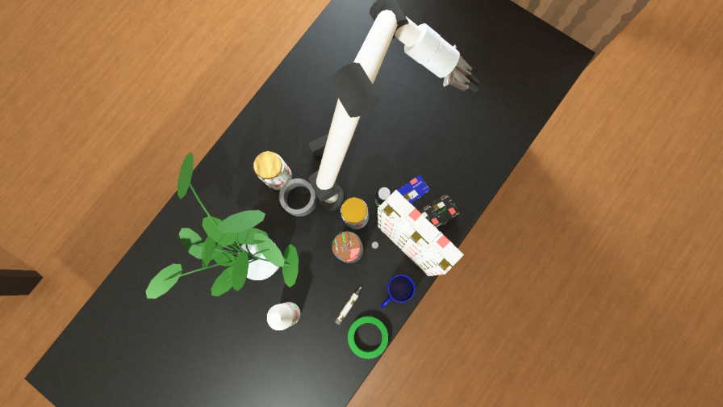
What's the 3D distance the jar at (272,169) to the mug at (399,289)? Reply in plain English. Around 0.47 metres, point to point.
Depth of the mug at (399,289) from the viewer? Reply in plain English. Somewhere near 1.24 metres.
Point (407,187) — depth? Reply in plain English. Estimated at 1.30 metres.
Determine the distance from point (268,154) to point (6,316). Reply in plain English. Best guess: 1.77 metres.
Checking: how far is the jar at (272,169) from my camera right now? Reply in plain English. Looks like 1.18 metres.
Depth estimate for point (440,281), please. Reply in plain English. Maybe 2.03 metres.
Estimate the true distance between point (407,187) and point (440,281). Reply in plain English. They're about 0.86 metres apart.
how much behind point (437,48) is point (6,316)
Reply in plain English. About 1.13 metres further away.
